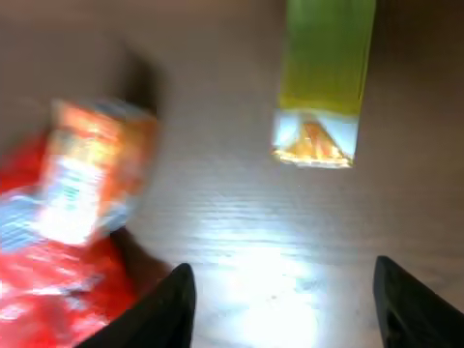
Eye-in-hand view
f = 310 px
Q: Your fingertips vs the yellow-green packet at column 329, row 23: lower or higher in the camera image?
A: lower
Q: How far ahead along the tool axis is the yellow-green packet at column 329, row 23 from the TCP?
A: 7.0 cm
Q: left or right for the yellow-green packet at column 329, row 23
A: right
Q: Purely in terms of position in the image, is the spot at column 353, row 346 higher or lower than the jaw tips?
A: lower
